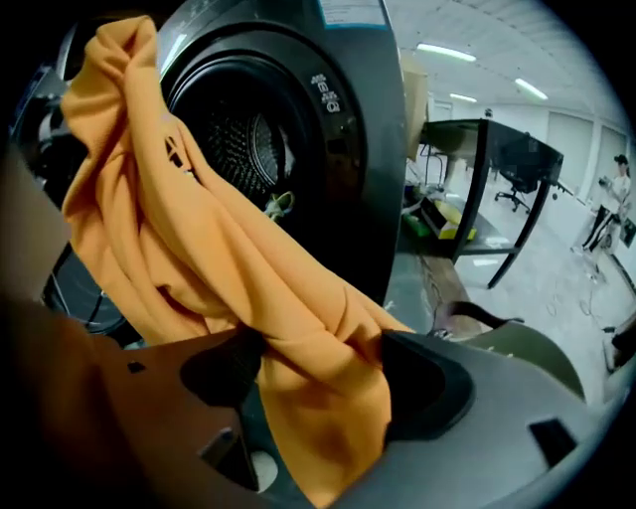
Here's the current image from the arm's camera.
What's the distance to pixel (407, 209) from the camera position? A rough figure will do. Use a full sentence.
Measured from the camera, pixel (407, 209) is 84 cm away.

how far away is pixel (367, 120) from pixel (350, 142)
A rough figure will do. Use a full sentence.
The 3D distance between pixel (350, 142) and pixel (367, 120) comes to 3 cm.

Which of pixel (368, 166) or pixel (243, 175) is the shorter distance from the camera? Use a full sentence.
In this photo, of pixel (368, 166) and pixel (243, 175), the one closer to the camera is pixel (368, 166).

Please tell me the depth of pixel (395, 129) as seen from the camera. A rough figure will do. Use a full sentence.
Looking through the camera, pixel (395, 129) is about 13 cm away.

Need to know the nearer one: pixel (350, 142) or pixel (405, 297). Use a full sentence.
Checking pixel (350, 142) against pixel (405, 297), the one with less depth is pixel (350, 142).

